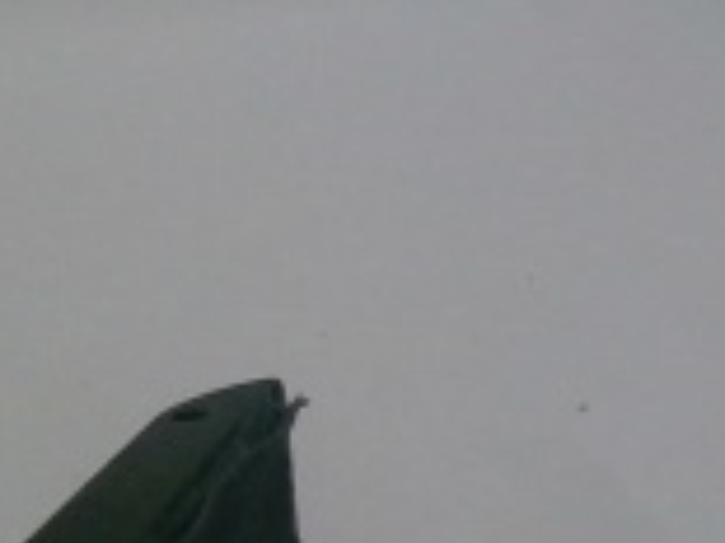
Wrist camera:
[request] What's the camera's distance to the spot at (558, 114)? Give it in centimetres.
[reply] I'd say 29.8cm.
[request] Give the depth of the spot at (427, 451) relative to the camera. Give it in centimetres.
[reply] I'd say 19.1cm.
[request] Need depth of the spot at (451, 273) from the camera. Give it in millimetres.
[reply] About 233mm from the camera.
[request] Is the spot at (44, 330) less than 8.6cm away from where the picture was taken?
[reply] nope
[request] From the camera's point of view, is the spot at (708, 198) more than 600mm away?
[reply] nope
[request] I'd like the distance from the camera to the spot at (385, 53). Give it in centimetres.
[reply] Its depth is about 30.7cm.
